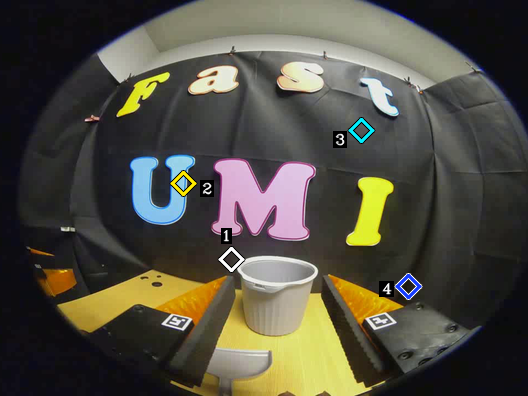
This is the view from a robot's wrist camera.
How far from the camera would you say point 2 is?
Approximately 62.9 centimeters
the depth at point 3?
Approximately 60.7 centimeters
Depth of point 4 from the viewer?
Approximately 54.4 centimeters
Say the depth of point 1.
Approximately 66.4 centimeters
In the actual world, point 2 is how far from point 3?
Approximately 76.6 centimeters
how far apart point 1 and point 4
Approximately 88.9 centimeters
